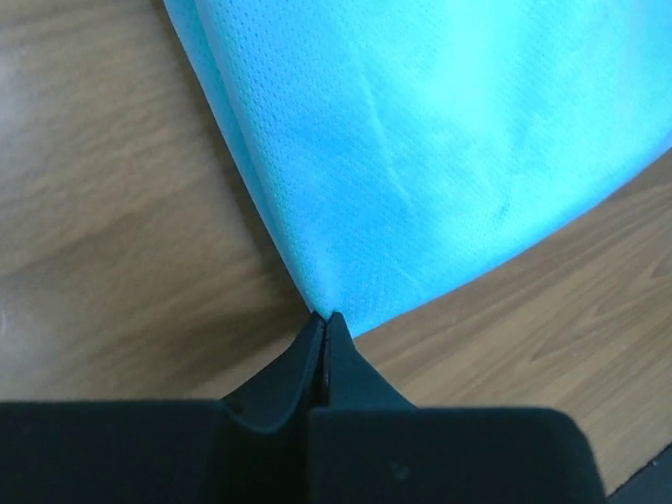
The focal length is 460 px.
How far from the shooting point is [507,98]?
151 mm

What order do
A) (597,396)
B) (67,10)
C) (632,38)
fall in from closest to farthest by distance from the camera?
1. (67,10)
2. (632,38)
3. (597,396)

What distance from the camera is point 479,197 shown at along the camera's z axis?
0.155 metres

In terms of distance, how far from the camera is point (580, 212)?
182 millimetres

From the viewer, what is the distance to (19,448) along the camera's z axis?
32 millimetres

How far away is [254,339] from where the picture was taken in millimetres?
151

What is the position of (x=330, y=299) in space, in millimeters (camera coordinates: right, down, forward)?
(-2, 15, 142)

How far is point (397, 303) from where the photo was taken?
0.154 m

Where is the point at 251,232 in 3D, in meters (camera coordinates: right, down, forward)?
(-0.025, -0.006, 0.138)

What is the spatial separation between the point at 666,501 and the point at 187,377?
1.469ft

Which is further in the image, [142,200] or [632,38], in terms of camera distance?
[632,38]

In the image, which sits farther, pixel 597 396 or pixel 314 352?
pixel 597 396

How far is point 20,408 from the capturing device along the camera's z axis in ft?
0.111

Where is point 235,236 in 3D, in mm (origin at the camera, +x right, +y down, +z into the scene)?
(-29, -5, 136)

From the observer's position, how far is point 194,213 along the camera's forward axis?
0.129 m

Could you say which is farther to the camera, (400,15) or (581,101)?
(581,101)

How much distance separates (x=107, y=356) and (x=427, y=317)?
114 mm

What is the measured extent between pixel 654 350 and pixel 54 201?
327mm

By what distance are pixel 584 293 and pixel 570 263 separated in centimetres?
2.6

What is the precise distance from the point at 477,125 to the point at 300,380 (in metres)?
0.103

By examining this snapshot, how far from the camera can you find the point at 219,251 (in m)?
0.135

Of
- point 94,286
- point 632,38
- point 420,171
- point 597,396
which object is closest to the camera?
point 94,286

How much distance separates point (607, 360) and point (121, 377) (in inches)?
10.02
